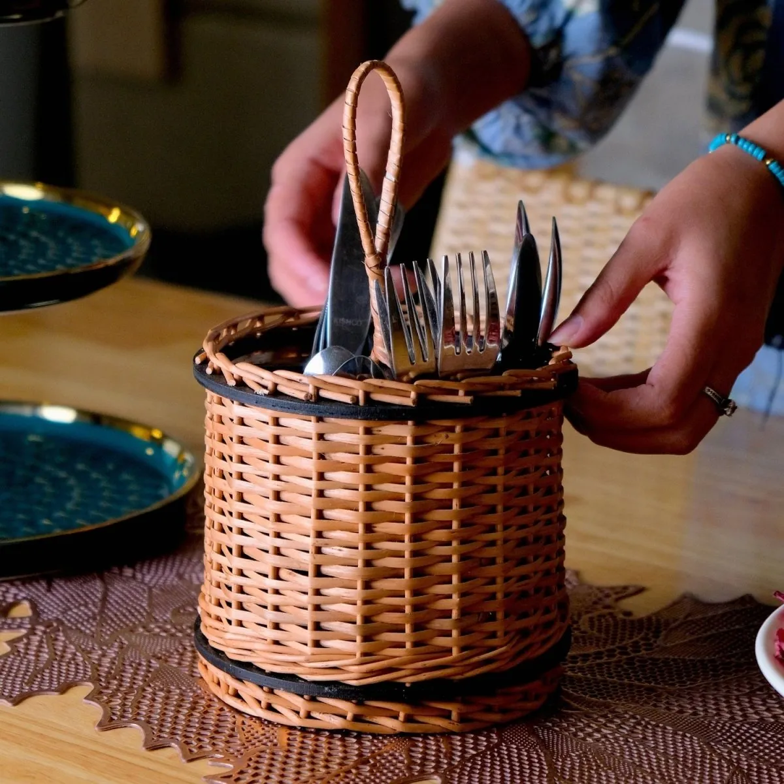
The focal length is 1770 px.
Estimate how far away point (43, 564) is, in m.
0.897
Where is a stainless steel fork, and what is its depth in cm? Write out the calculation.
Location: (464, 334)
Edges: (467, 368), (469, 254)
Span in pixels = √((469 - 467)² + (368 - 254)²) = 114 px
Real span ≈ 4.7 cm
Distance = focal length × real span / span in pixels = 1770 × 4.7 / 114 = 73.0 cm
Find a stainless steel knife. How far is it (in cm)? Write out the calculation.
Location: (521, 297)
Edges: (518, 366), (521, 201)
Span in pixels = √((521 - 518)² + (366 - 201)²) = 165 px
Real span ≈ 6.9 cm
Distance = focal length × real span / span in pixels = 1770 × 6.9 / 165 = 74.0 cm
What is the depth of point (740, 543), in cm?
96.8
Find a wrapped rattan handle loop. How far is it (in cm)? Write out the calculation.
Location: (388, 187)
Edges: (372, 59), (376, 358)
Span in pixels = √((376 - 372)² + (358 - 59)²) = 299 px
Real span ≈ 12.3 cm
Distance = focal length × real span / span in pixels = 1770 × 12.3 / 299 = 72.8 cm
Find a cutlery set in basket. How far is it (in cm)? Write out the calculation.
Location: (387, 485)
Edges: (368, 729), (387, 66)
Span in pixels = √((387 - 368)² + (729 - 66)²) = 663 px
Real span ≈ 27.4 cm
Distance = focal length × real span / span in pixels = 1770 × 27.4 / 663 = 73.1 cm
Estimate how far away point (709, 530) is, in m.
0.986
